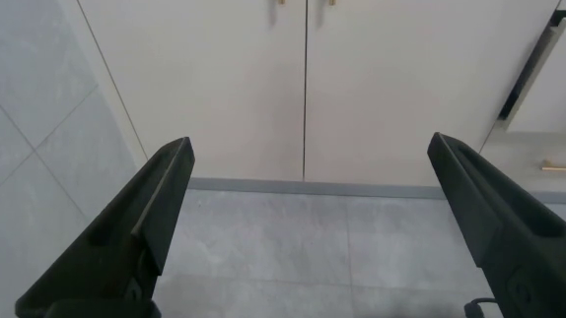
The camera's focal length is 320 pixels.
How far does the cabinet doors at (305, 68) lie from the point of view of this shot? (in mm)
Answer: It's roughly 650 millimeters from the lens.
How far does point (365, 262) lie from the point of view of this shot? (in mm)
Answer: It's roughly 855 millimeters from the lens.
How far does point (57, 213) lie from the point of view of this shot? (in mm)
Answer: It's roughly 599 millimeters from the lens.
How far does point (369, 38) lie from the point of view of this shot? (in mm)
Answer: It's roughly 598 millimeters from the lens.
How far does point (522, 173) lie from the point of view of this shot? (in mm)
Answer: It's roughly 818 millimeters from the lens.
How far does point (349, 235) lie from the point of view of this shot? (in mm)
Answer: It's roughly 911 millimeters from the lens.
